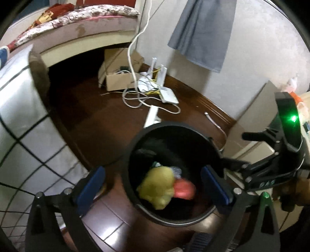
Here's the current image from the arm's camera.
Looking at this photo, what's the depth of the point at (199, 195)? I need it in cm. 28.2
Quick one: depth of the point at (214, 133)? I need it in cm. 65.2
Distance of the point at (212, 145) from the lens? I need it in cm. 27.8
Can you see whether the point at (54, 139) or the point at (120, 147) is farther from the camera? point at (120, 147)
Estimate how far from the lens the point at (64, 127) is. I need it in cm. 39.2
Work out how far the point at (153, 148) is from the camera's viewpoint. I need it in cm. 36.1
Estimate the distance that separates the point at (120, 147) and the point at (153, 148). I need it in cm. 19.2
